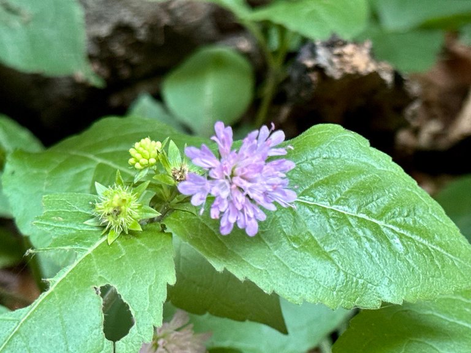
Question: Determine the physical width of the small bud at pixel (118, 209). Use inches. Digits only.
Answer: 0.6

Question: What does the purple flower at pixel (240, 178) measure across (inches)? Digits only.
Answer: 1.3

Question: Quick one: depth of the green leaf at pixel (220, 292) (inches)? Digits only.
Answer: 9.8

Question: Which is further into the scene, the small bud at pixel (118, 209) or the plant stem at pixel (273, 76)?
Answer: plant stem

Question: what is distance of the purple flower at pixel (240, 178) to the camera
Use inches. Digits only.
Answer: 8.4

